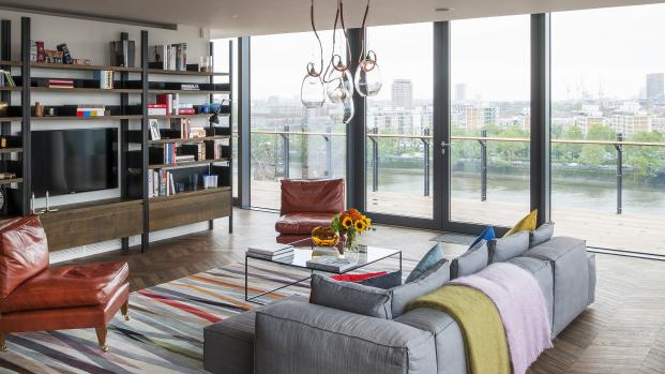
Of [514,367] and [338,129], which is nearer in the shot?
[514,367]

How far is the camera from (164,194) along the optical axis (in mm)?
8082

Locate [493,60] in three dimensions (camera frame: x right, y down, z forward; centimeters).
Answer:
(174, -137, 846)

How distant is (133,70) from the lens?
7.55 m

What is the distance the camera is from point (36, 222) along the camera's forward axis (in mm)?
5059

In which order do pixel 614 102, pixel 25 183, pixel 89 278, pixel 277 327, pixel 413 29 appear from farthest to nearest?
pixel 413 29, pixel 614 102, pixel 25 183, pixel 89 278, pixel 277 327

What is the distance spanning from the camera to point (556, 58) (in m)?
8.04

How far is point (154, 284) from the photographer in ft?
20.7

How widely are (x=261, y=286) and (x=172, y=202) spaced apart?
2229 mm

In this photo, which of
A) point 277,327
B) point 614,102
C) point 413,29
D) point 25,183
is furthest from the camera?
point 413,29

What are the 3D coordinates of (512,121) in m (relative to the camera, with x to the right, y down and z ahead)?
(1.93, -0.70, 8.40)

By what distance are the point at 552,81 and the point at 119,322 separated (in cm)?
511

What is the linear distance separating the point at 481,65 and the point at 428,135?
1.01 meters

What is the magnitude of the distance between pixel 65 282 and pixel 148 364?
0.78 metres

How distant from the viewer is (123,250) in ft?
25.4

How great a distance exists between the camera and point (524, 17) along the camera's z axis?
27.0ft

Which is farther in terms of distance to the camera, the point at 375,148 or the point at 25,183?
the point at 375,148

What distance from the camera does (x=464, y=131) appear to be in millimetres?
8793

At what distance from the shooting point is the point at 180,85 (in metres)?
8.28

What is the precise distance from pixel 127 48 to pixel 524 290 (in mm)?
4935

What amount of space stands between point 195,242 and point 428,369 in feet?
17.3

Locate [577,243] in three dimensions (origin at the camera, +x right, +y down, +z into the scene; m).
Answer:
(1.68, 0.39, 5.34)

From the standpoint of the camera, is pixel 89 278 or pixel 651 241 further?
pixel 651 241
